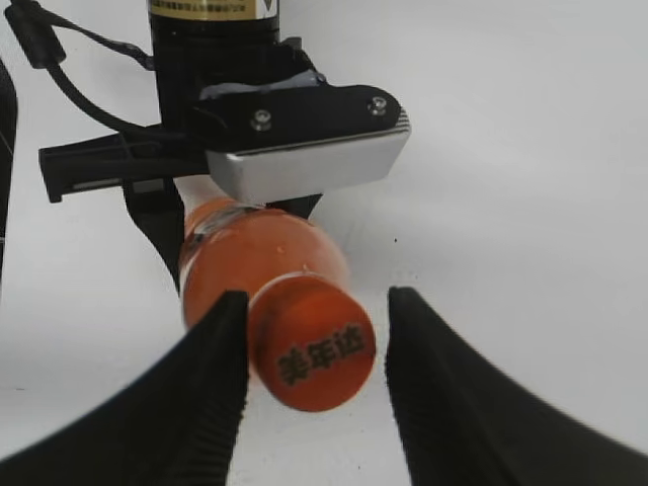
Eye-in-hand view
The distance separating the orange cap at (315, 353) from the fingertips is 0.3 in.
